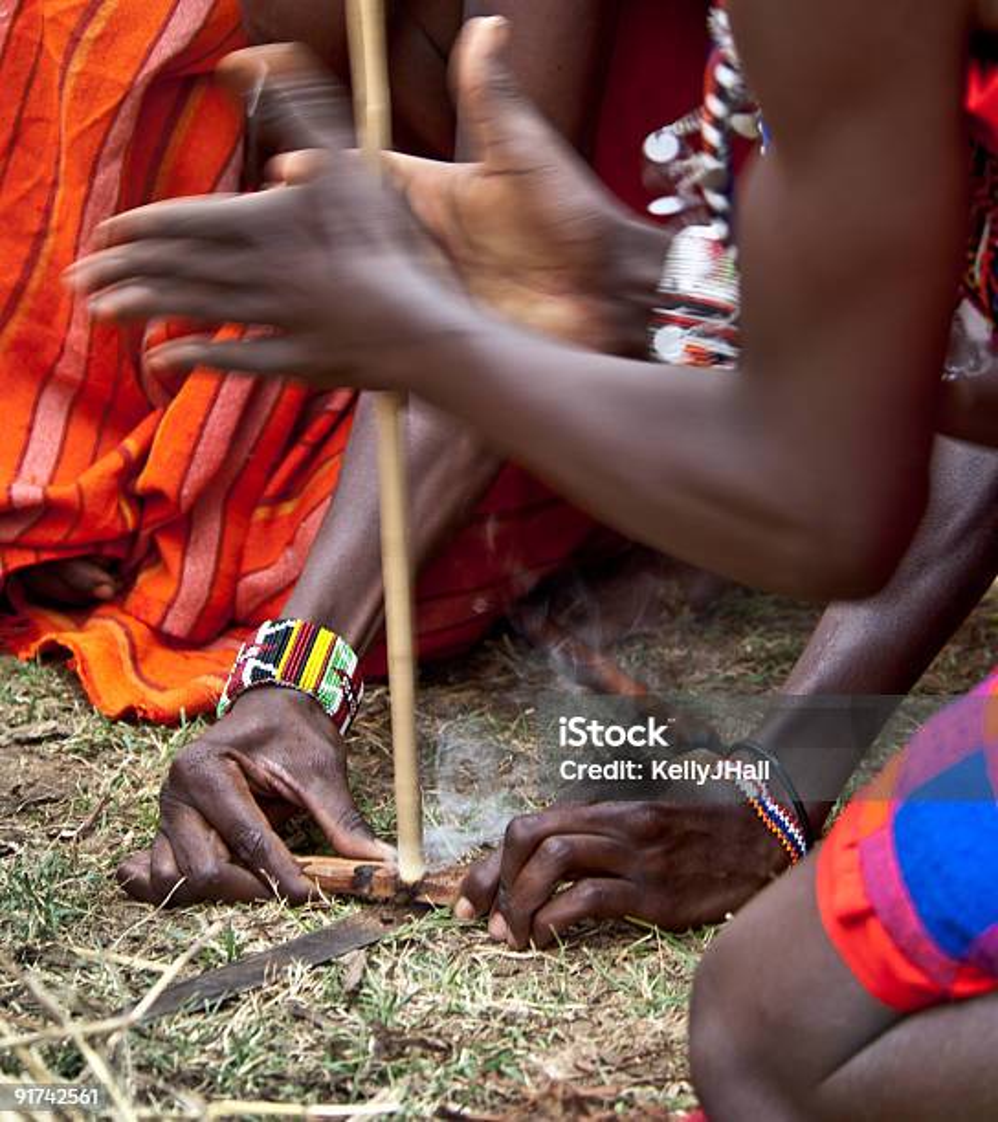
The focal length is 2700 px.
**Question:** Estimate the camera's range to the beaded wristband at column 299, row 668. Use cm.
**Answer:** roughly 137.3 centimeters

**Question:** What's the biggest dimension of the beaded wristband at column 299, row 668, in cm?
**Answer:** roughly 6.5 centimeters

